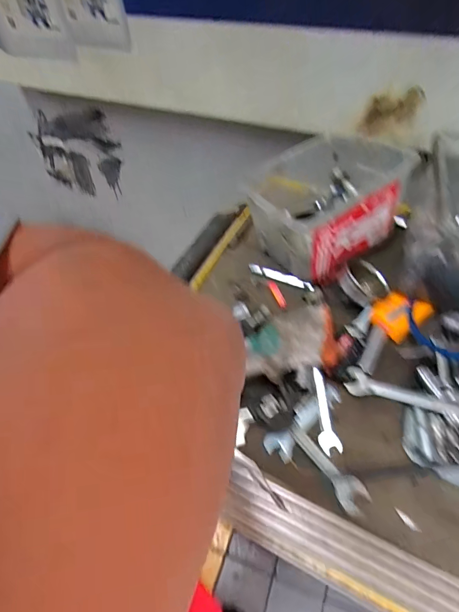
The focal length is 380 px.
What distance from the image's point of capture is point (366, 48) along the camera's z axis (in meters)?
0.61

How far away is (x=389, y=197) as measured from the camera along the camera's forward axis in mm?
479

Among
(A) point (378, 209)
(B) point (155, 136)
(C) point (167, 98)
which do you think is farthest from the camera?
(B) point (155, 136)

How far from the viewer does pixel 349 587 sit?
800mm

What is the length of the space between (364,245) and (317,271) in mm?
81

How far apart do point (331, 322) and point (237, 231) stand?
0.24m

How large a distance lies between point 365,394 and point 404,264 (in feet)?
0.58

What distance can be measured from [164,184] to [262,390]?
34.46 inches

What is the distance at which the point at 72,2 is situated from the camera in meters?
0.73

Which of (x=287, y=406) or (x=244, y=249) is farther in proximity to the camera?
(x=244, y=249)

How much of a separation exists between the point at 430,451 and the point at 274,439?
157 mm

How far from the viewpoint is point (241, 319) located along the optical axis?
1.603 feet

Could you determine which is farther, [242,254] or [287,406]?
[242,254]

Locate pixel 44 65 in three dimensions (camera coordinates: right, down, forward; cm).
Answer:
(-37.2, -48.4, 75.9)

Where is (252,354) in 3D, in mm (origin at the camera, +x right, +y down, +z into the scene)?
(25, 54, 416)

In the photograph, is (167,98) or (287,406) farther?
(167,98)

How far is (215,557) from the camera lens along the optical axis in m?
1.13

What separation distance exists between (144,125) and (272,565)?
4.133 feet

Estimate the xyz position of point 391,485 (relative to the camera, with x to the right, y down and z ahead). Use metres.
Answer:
(0.162, 0.179, 0.376)

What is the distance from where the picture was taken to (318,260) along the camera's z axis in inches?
18.98

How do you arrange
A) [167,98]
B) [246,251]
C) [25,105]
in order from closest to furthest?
[246,251] → [167,98] → [25,105]

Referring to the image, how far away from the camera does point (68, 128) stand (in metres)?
1.03

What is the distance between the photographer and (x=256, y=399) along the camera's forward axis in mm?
433
